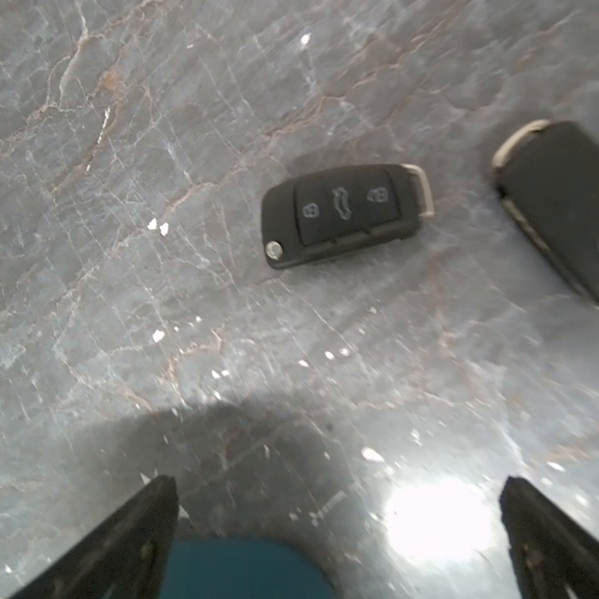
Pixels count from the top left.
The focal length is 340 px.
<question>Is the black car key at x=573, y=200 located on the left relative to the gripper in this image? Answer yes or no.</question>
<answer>No</answer>
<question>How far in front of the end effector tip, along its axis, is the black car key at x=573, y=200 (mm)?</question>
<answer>57 mm</answer>
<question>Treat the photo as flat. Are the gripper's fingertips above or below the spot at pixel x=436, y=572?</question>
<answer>Above</answer>
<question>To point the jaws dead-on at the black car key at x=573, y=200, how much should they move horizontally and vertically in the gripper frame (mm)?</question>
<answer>Right by 79 mm / up by 64 mm</answer>
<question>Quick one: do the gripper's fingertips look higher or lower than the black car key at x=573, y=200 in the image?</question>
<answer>Lower</answer>
